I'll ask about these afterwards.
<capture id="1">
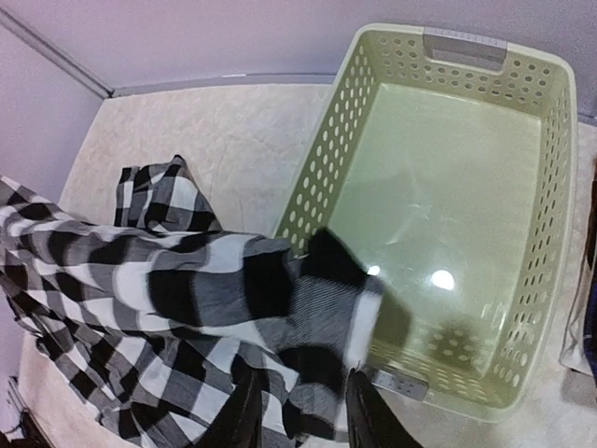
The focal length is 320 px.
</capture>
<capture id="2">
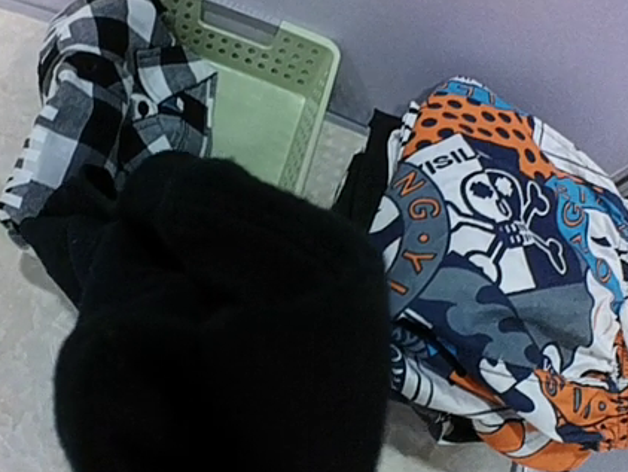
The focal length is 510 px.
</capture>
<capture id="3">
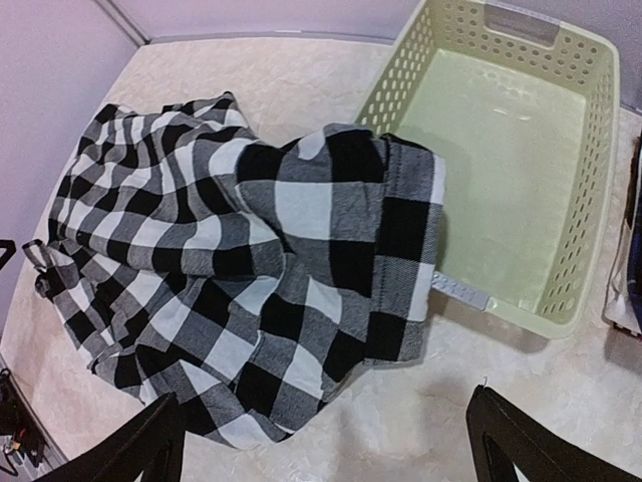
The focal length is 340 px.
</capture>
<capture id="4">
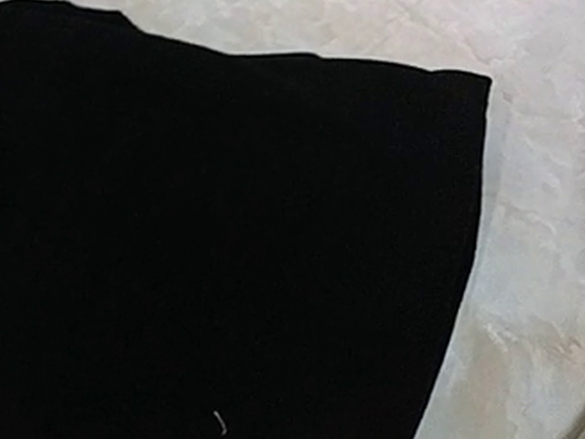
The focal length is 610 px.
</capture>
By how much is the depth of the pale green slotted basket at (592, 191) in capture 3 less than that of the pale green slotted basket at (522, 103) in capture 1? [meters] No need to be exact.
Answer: 0.04 metres.
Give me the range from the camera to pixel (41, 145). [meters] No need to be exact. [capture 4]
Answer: About 0.26 metres.
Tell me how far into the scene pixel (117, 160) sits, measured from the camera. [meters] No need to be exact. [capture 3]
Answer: About 0.44 metres.
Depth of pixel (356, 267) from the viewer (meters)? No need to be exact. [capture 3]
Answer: About 0.22 metres.
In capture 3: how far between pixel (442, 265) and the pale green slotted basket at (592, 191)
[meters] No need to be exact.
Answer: About 0.15 metres.
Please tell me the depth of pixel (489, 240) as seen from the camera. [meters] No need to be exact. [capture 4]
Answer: About 0.23 metres.
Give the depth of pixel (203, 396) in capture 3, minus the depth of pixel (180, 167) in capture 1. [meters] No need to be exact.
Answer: -0.09 metres.
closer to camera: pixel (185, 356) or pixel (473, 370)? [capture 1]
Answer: Pixel (473, 370).
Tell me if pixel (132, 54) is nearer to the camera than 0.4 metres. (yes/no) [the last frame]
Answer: Yes.
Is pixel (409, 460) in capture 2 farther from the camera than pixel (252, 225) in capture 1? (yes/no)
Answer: Yes.
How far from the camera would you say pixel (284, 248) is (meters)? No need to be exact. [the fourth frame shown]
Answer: About 0.23 metres.
